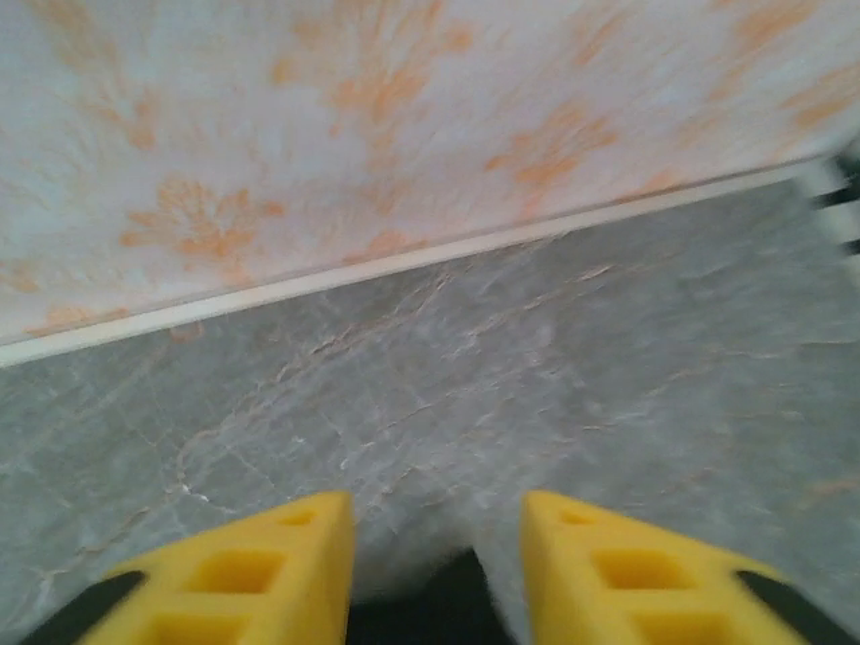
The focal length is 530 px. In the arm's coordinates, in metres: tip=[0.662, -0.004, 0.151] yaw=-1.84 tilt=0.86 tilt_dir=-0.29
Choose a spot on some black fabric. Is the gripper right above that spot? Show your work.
Black fabric: pixel (452, 612)
Going straight down, the gripper lands at: (427, 530)
Offset right in the image ≈ 0.010 m
Offset up in the image ≈ -0.027 m
Image right, in the arm's axes = (cos(yaw), sin(yaw)) = (cos(-1.84), sin(-1.84)) = (-0.266, -0.964)
Image up, in the arm's axes = (-sin(yaw), cos(yaw)) = (0.964, -0.266)
Move = offset right × image right + offset up × image up = 0.010 × (-0.266, -0.964) + (-0.027) × (0.964, -0.266) = (-0.029, -0.002) m
Goal = tip + move = (0.662, -0.004) + (-0.029, -0.002) = (0.633, -0.006) m
Distance to move = √((-0.029)² + (-0.002)²) = 0.029 m
Lined up (within 0.02 m)? 0.029 ≥ 0.02, so no
